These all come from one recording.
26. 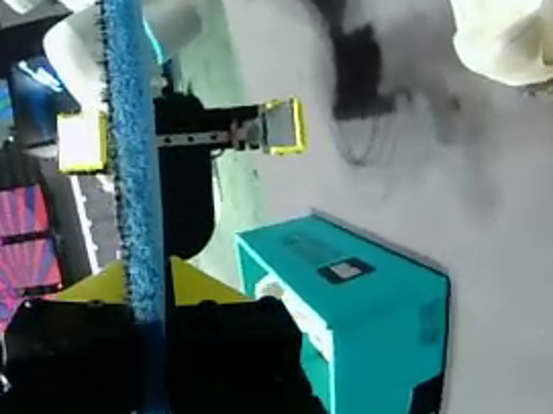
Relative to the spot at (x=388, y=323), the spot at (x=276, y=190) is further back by 507 millimetres.
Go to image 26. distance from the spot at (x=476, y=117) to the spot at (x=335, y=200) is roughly 335 millimetres
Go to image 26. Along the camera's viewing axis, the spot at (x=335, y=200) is 657 millimetres out.
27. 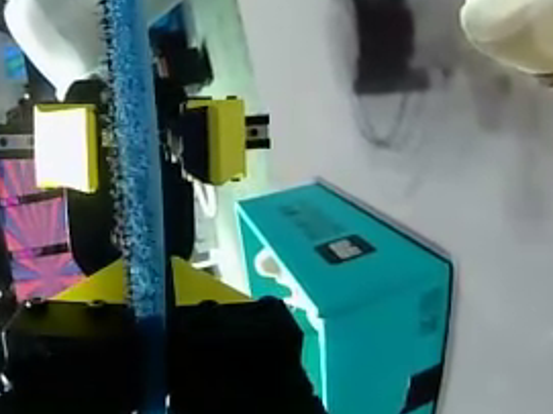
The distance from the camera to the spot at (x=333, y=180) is 651 millimetres.
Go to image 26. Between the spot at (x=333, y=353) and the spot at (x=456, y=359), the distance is 156 millimetres.
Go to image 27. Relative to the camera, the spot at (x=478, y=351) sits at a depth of 376 millimetres.
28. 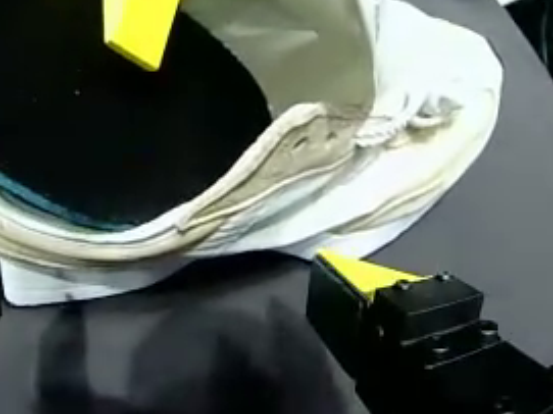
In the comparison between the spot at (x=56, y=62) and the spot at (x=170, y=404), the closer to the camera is the spot at (x=56, y=62).
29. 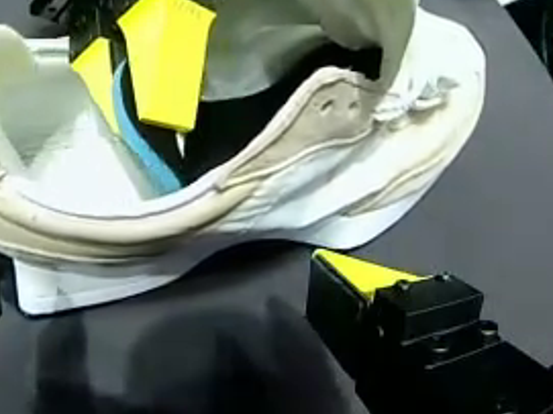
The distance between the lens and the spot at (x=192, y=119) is 126 millimetres.
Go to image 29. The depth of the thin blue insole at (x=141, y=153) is 125 millimetres.
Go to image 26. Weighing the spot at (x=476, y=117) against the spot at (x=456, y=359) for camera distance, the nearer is the spot at (x=476, y=117).
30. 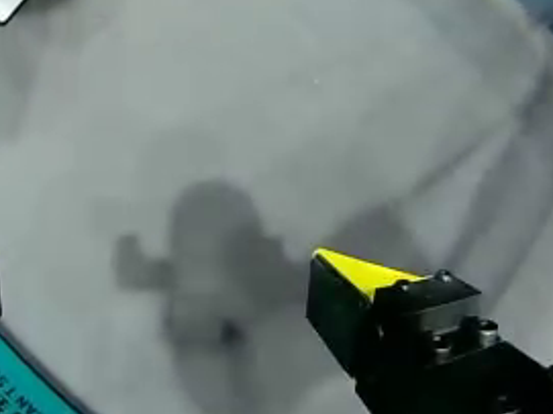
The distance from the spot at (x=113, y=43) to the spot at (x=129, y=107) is 62 millimetres.
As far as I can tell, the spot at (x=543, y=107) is 432 millimetres from the camera.
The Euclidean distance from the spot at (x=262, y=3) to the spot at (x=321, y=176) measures 168 millimetres.
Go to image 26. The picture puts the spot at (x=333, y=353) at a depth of 394 millimetres.
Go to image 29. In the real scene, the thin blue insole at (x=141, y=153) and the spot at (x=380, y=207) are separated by 119 millimetres, point to point.
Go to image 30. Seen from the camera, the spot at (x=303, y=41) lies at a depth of 372 millimetres.
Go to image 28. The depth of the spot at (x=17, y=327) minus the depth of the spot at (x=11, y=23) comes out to 84 millimetres.
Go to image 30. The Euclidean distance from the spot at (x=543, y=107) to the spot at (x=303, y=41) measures 306 millimetres.
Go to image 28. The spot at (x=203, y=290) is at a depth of 198 millimetres.
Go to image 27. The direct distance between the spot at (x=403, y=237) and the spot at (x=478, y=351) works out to 161 millimetres.
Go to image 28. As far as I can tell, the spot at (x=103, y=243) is 119 millimetres from the camera.
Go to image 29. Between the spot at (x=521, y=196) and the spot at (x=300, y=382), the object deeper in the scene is the spot at (x=521, y=196).
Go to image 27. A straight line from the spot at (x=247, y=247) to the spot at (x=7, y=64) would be 7142 millimetres long.
